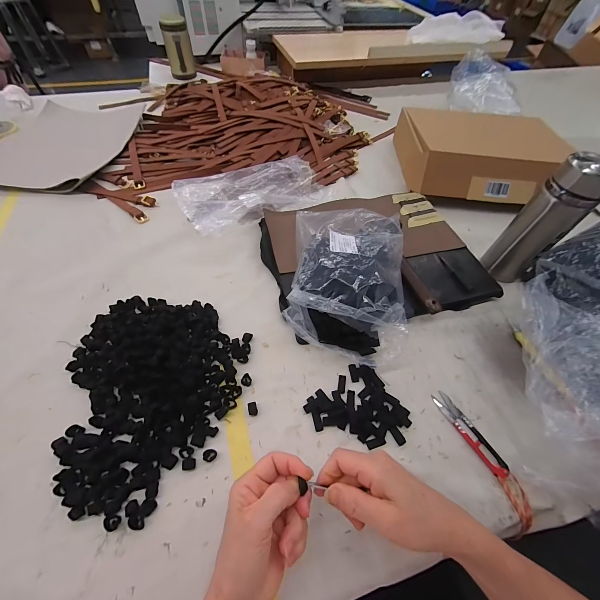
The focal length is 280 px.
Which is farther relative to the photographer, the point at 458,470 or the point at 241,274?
the point at 241,274

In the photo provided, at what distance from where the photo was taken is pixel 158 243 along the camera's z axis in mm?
502

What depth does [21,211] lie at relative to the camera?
54.2 centimetres

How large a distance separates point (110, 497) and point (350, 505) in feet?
0.81

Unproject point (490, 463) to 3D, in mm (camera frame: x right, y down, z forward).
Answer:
(221, 190, 325)

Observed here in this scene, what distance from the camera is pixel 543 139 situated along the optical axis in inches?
24.03

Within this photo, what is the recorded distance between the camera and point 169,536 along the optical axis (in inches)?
10.97

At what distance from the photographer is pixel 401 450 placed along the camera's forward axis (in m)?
0.33

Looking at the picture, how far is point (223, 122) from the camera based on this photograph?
71.5cm

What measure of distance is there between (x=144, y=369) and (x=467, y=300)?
1.630 ft

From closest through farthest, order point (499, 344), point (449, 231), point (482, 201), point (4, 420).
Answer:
point (4, 420)
point (499, 344)
point (449, 231)
point (482, 201)

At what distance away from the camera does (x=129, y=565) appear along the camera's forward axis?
0.27 metres

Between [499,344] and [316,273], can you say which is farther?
[499,344]

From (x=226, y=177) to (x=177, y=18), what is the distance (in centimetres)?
79.1

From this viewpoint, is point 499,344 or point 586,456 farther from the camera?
point 499,344

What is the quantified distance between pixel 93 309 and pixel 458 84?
1.21m

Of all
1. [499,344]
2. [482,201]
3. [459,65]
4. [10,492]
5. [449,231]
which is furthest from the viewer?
[459,65]

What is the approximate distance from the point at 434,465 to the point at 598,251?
0.50 meters

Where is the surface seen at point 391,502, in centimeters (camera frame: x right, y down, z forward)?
(7.2, 15.9, 22.0)

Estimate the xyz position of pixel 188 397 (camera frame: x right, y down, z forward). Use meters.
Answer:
(-0.136, 0.119, 0.339)

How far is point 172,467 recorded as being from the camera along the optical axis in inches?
12.13

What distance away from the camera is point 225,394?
1.156 ft

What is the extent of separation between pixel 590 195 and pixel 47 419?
2.441ft
